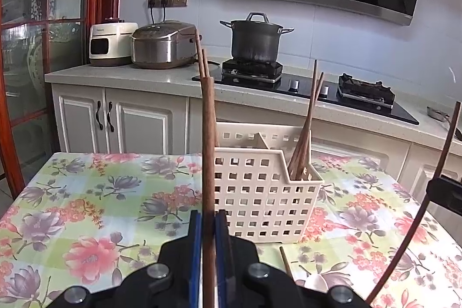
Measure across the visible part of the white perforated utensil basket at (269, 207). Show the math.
Actual size ≈ 16.1 cm
Opposite edges: (267, 242), (269, 125)
Size in the image = sqrt((269 - 267)^2 + (242 - 125)^2) = 117 px
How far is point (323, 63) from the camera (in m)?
1.189
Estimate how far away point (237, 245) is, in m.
0.092
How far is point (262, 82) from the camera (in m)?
0.947
